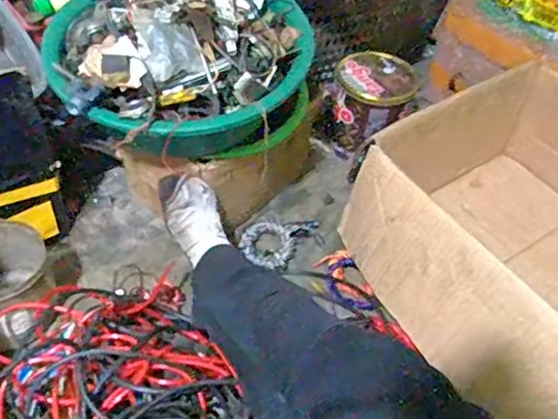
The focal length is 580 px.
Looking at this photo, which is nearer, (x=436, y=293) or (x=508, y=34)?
(x=436, y=293)

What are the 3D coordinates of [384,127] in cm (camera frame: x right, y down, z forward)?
(18.2, -14.4, 101.7)

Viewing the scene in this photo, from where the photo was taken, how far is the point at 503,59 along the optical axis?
110.0cm

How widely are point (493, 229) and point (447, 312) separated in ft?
1.00

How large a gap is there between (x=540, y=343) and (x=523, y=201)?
1.341 feet

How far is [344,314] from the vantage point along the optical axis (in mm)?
888

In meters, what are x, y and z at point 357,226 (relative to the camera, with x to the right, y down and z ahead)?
(0.116, 0.024, 0.884)

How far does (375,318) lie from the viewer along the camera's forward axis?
871 mm

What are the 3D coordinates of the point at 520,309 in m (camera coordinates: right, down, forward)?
(0.275, 0.113, 0.703)

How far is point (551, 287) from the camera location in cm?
96.0

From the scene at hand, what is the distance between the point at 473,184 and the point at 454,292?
37.3 centimetres

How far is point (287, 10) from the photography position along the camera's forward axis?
83.0 cm

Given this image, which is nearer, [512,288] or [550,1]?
[512,288]

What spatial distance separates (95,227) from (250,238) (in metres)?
0.27

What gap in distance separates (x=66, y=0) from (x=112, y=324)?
1.579ft

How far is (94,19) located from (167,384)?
47.0cm

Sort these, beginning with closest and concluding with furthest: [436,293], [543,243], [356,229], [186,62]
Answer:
1. [186,62]
2. [436,293]
3. [356,229]
4. [543,243]

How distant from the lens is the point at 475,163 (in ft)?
3.51

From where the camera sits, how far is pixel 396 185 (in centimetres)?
81.2

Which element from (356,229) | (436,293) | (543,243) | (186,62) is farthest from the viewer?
(543,243)

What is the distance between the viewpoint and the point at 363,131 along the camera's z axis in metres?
1.05

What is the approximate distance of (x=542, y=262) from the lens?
3.189ft

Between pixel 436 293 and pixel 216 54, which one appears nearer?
pixel 216 54
